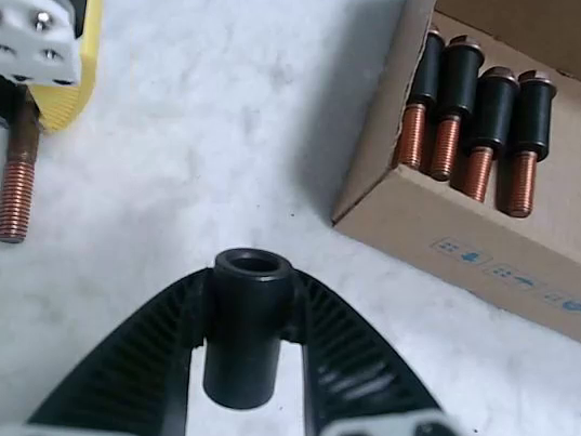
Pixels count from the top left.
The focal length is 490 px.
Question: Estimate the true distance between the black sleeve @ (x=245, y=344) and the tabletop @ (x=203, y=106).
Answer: 4.7in

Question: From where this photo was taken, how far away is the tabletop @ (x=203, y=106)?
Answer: 8.1in

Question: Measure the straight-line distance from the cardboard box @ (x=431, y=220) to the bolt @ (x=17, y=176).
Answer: 5.6in

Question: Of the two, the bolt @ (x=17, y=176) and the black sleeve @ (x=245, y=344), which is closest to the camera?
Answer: the black sleeve

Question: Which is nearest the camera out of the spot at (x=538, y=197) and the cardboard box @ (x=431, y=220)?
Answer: the cardboard box @ (x=431, y=220)

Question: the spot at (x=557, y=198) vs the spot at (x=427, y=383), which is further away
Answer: the spot at (x=557, y=198)

